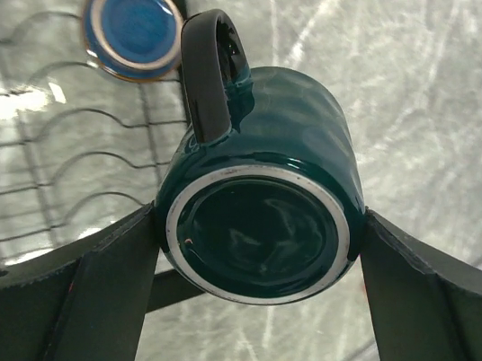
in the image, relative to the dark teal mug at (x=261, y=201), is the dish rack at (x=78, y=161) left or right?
left

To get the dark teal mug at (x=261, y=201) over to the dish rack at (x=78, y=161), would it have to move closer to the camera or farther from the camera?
farther

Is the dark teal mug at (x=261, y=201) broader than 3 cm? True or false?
true

